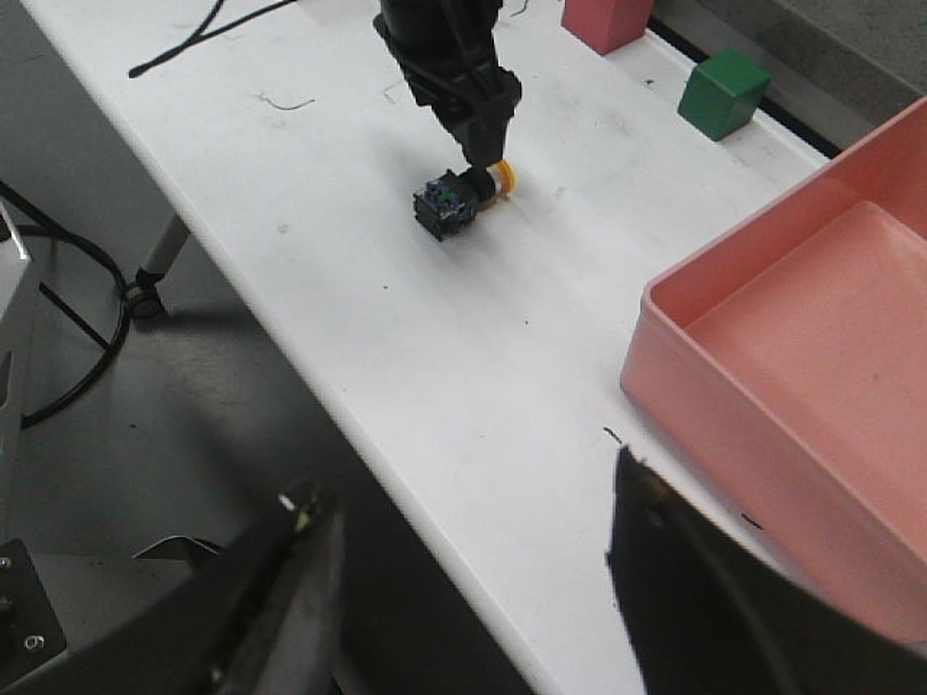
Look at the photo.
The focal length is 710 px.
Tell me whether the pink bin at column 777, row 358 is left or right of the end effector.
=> For the pink bin at column 777, row 358, it's right.
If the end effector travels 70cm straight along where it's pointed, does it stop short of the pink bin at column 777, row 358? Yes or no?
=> No
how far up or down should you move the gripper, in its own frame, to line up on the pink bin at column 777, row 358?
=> Go 12.3cm down.
